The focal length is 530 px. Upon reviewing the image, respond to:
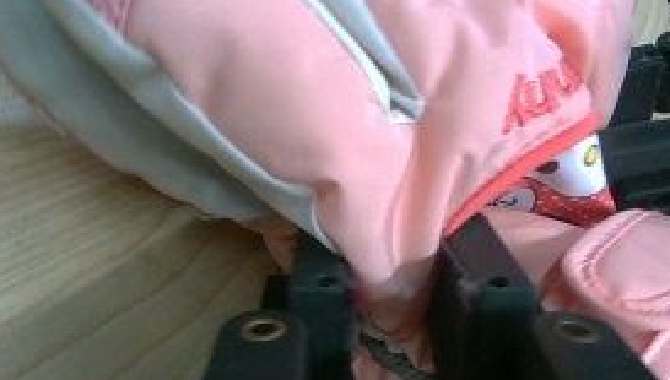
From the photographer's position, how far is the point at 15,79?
7.8 centimetres

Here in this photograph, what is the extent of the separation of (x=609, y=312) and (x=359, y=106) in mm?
49

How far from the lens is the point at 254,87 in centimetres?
7.4

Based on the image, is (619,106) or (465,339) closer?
(465,339)

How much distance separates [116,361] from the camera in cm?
9.7

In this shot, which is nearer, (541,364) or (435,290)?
(541,364)

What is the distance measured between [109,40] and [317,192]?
0.035 m

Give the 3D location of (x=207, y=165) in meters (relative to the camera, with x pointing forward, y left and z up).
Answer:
(0.085, 0.020, 0.004)

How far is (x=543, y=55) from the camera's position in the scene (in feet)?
0.276

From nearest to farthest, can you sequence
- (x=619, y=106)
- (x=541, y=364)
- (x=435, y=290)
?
(x=541, y=364) → (x=435, y=290) → (x=619, y=106)

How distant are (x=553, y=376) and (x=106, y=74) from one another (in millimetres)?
72

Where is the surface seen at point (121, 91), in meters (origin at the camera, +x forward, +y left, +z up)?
(0.079, 0.031, 0.014)

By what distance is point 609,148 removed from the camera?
0.321ft

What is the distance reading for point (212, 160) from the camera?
0.279ft

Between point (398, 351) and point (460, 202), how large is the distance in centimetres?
3.0

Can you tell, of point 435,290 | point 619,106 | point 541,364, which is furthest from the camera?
point 619,106

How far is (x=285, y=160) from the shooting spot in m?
0.078

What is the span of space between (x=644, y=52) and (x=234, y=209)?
0.382 ft

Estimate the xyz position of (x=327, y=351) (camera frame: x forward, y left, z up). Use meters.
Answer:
(0.077, 0.001, -0.024)

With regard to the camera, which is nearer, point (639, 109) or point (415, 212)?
point (415, 212)

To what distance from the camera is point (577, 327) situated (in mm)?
69

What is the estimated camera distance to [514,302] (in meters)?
0.073

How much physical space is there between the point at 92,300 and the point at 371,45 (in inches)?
2.72
